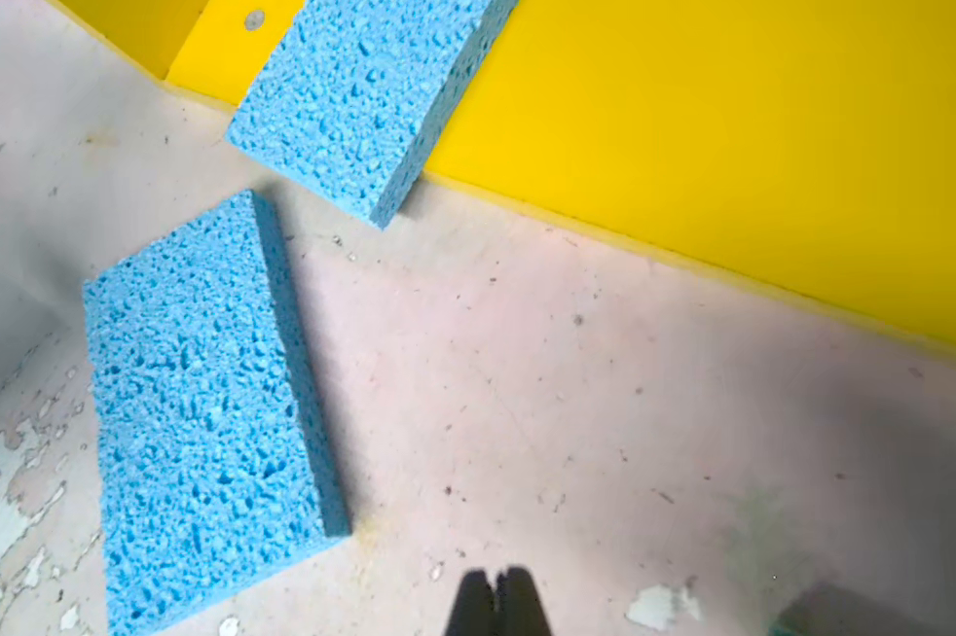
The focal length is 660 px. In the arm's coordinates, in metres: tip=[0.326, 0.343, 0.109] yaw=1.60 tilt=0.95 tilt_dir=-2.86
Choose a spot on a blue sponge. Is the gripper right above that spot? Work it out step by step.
Blue sponge: pixel (205, 415)
Spot straight below the gripper: (480, 601)
Error right in the picture ≈ -0.122 m
Error up in the picture ≈ 0.046 m
Picture right, in the arm's axes = (cos(yaw), sin(yaw)) = (cos(1.60), sin(1.60)) = (-0.029, 1.000)
Picture up, in the arm's axes = (-sin(yaw), cos(yaw)) = (-1.000, -0.029)
Move = error right × picture right + error up × picture up = -0.122 × (-0.029, 1.000) + 0.046 × (-1.000, -0.029) = (-0.042, -0.123) m
Goal = tip + move = (0.326, 0.343) + (-0.042, -0.123) = (0.284, 0.220) m
Distance to move = √((-0.042)² + (-0.123)²) = 0.130 m
Lined up (within 0.02 m)? 0.130 ≥ 0.02, so no
